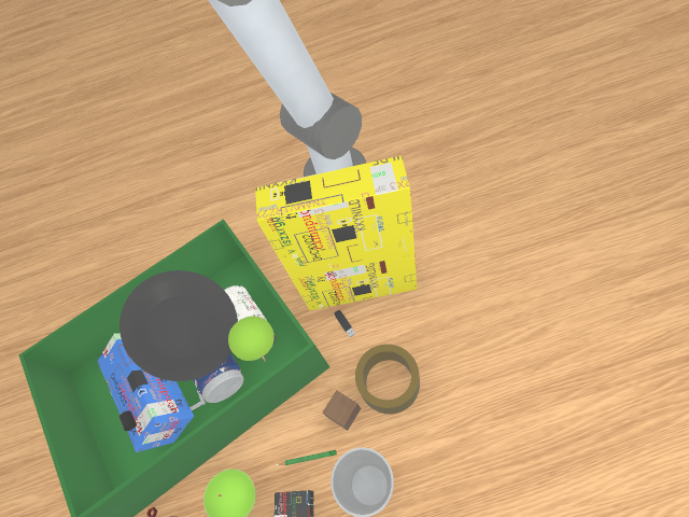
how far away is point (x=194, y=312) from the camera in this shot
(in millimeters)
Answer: about 785 mm
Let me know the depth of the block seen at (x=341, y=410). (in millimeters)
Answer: about 726 mm
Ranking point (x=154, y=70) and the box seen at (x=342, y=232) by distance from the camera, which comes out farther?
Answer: point (x=154, y=70)
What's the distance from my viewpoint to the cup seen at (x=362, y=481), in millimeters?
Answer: about 706 mm
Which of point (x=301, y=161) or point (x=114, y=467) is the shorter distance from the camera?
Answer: point (x=114, y=467)
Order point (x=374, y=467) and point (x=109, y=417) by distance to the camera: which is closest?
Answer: point (x=374, y=467)
